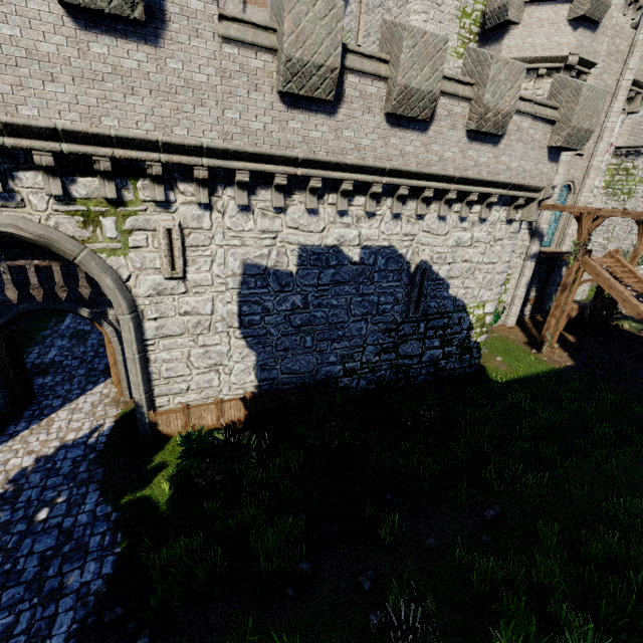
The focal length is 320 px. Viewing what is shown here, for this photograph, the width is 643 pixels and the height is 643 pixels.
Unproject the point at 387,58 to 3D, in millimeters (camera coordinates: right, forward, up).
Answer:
(1693, 8273, 6761)

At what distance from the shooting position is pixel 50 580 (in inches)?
257

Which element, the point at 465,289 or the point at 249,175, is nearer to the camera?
the point at 249,175

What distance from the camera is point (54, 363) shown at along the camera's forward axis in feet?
44.3

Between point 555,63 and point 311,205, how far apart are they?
1618cm

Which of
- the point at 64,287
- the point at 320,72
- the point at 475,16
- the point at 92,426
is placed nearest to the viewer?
the point at 320,72

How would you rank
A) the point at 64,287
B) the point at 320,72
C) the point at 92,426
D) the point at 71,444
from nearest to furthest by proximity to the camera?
the point at 320,72 < the point at 64,287 < the point at 71,444 < the point at 92,426

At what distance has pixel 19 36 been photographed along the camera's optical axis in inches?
224

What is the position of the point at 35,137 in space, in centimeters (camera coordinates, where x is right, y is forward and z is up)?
(-562, 632, 362)

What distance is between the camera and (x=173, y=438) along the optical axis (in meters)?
10.3

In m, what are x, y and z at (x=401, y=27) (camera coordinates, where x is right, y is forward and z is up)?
(1.94, 7.83, 7.16)

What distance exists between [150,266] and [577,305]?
2184 cm

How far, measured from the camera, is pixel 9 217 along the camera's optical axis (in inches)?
269

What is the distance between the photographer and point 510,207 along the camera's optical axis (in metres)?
12.5

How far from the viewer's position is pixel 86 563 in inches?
271

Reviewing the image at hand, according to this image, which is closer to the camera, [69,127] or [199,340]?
[69,127]

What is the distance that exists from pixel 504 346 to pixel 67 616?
67.5 ft

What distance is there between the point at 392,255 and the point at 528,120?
631cm

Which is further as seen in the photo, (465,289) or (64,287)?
(465,289)

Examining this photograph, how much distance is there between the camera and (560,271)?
2128 centimetres

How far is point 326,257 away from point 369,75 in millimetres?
4846

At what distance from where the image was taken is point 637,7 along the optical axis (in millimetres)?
20203

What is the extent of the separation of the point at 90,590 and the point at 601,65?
2771 cm
